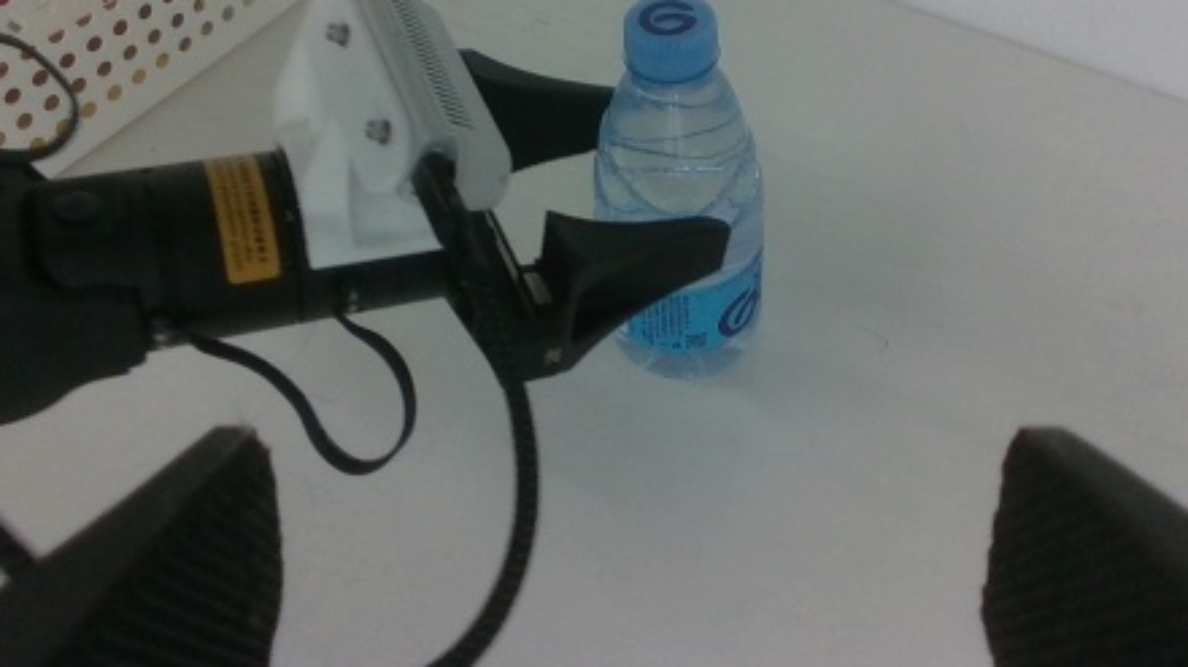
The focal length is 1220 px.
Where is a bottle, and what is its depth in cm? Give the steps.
Pixel: (676, 157)
Edge pixels: (598, 196), (759, 178)
Span in pixels = √((759 - 598)² + (196 - 178)²) = 162 px
Real span ≈ 5.9 cm
Depth = focal length · real span / span in pixels = 1220 · 5.9 / 162 = 44.4 cm
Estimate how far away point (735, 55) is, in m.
0.650
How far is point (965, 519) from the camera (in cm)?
44.9
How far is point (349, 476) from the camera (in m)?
0.484
